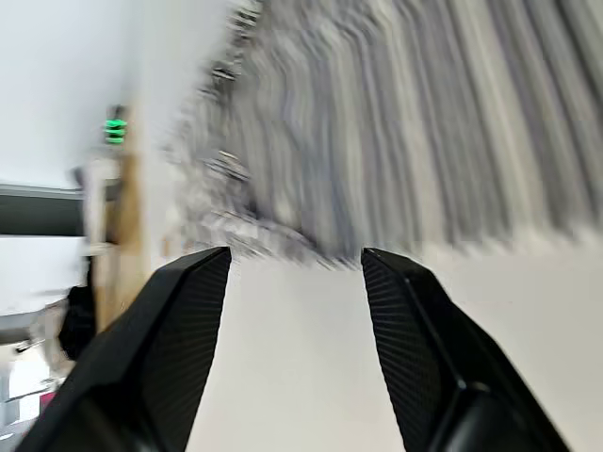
**Question:** What's the additional depth of point [395, 398] compared with point [112, 430]? [millimetres]
**Answer:** about 24 mm

**Question:** How far away from the viewer does point [221, 260] sit? [millimetres]
**Answer:** about 95 mm

**Question:** How do point [528, 395] and point [196, 261] compare, which is closer to the camera?
**Answer:** point [528, 395]

**Question:** How much distance separates the camera from point [404, 291]? [millimetres]
**Answer:** about 66 mm

**Question:** Point [221, 260] and point [196, 261]: distance? [millimetres]
**Answer:** about 16 mm

